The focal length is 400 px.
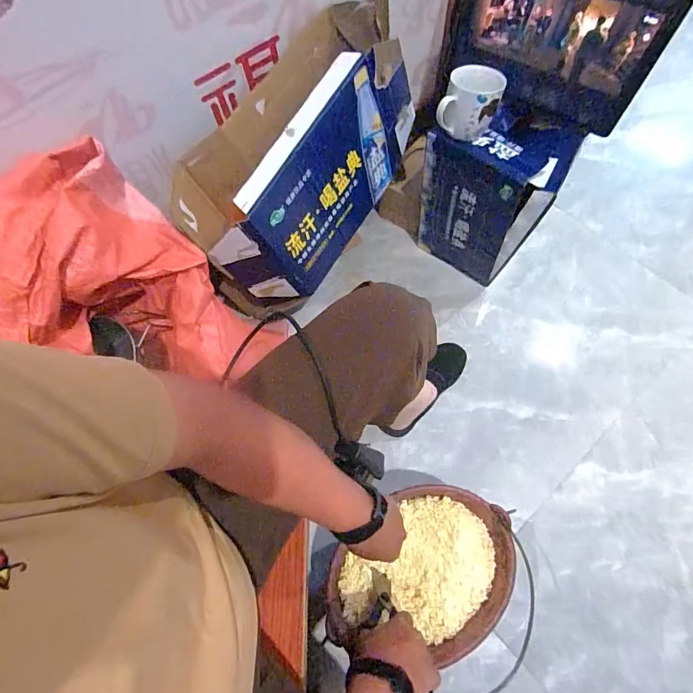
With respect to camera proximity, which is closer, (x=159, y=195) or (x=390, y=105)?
(x=159, y=195)

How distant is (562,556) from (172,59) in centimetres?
98.1

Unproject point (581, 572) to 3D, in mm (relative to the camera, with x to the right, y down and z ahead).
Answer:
(400, 386, 682)

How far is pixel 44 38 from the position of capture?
1.424 feet

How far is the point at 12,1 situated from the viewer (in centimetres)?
39.9

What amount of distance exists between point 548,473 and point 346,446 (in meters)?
0.552

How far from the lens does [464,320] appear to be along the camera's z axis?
2.968ft

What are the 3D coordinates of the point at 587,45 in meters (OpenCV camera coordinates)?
(0.367, -0.458, 0.610)

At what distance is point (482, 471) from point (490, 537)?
18.4 centimetres

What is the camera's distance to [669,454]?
77.3 centimetres

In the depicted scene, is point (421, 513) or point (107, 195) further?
point (421, 513)

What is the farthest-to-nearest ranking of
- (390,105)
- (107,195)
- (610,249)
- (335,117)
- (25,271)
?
(610,249)
(390,105)
(335,117)
(107,195)
(25,271)

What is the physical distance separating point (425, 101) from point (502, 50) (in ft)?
0.817

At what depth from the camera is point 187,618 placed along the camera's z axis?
28.2cm

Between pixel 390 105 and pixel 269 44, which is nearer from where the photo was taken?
pixel 269 44

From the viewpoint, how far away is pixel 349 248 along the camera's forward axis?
99.0cm

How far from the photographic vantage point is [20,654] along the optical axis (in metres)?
0.171

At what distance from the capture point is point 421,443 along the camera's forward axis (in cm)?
81.3

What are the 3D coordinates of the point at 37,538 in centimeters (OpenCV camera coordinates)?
(-14.8, 9.2, 19.1)

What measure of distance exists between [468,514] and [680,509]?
432 mm

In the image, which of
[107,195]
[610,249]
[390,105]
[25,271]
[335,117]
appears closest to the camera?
[25,271]

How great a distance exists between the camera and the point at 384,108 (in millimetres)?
713

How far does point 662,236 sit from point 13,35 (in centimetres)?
121.3
